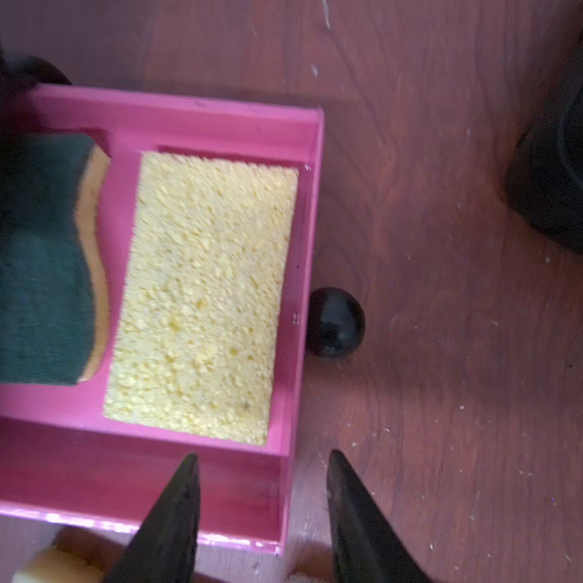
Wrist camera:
Looking at the yellow sponge at [189, 381], how wide is it, in m?
Roughly 0.07 m.
